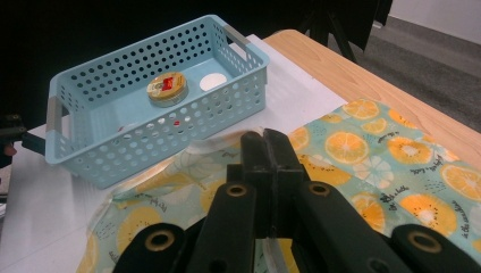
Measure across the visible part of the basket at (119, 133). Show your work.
Actual size ~ 29.4 cm
Edges: (45, 147), (259, 49)
Apparent size = sqrt((259 - 45)**2 + (147 - 49)**2) = 235 px
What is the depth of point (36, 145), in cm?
33.6
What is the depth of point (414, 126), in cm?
31.3
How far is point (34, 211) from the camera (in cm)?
33.2
